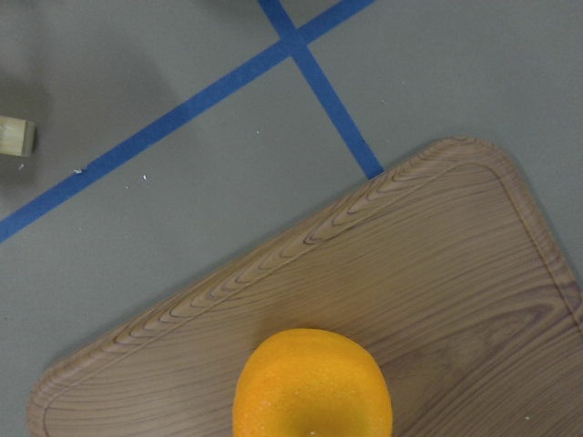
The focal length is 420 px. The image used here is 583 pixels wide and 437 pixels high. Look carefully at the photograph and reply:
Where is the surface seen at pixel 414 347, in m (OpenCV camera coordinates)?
(0.066, 0.068, 0.226)

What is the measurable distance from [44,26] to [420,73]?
20.2 cm

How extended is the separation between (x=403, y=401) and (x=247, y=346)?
8.9cm

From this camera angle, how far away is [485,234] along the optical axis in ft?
0.73

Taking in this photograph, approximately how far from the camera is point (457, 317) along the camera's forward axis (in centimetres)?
22.5

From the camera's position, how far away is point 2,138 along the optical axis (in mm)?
210

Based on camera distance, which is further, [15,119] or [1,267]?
[1,267]

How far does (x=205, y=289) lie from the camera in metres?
0.22

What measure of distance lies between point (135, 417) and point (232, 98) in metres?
0.18

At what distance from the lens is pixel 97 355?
0.741ft

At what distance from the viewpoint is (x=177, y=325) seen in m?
0.22

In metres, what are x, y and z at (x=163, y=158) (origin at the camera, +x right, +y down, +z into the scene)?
(-0.070, -0.033, 0.230)

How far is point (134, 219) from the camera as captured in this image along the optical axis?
0.23m

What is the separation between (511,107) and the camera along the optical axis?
23.0 cm

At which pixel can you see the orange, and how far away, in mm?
(313, 386), 176 mm
